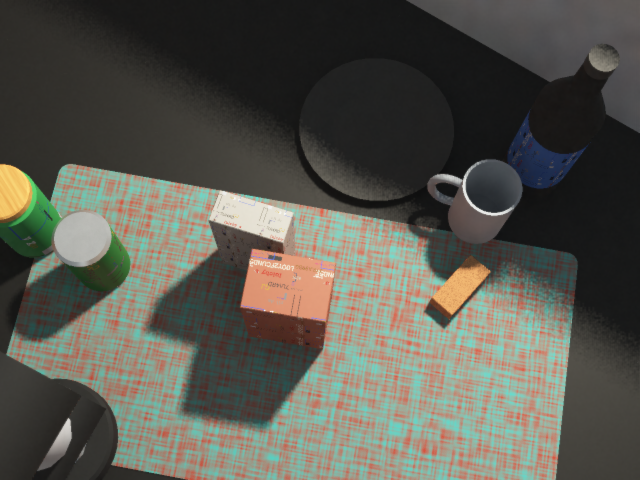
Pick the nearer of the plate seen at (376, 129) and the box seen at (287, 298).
the box
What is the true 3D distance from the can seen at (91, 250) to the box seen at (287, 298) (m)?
0.228 m
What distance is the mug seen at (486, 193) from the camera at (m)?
1.135 m
